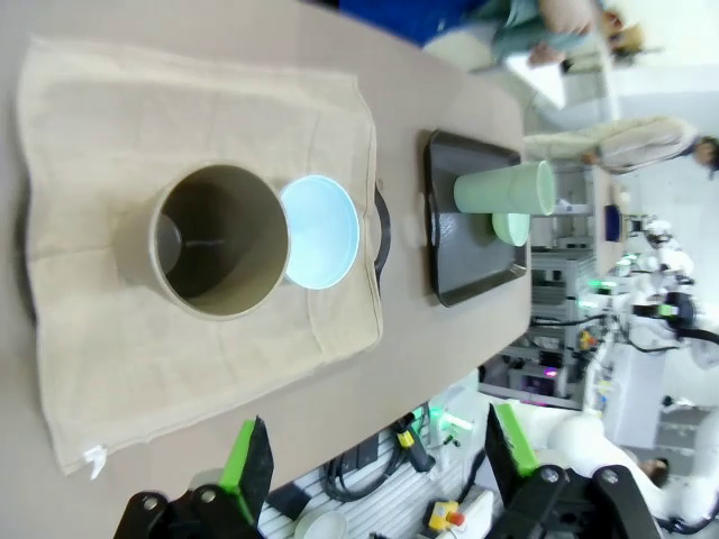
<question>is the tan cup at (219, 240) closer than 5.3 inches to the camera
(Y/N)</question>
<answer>N</answer>
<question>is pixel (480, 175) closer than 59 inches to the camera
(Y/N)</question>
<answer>Y</answer>
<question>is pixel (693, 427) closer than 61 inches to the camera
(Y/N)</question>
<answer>N</answer>
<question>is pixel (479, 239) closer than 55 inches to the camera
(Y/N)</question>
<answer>Y</answer>
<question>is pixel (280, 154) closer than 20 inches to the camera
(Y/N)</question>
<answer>Y</answer>
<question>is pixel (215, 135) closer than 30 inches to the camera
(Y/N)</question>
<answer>Y</answer>
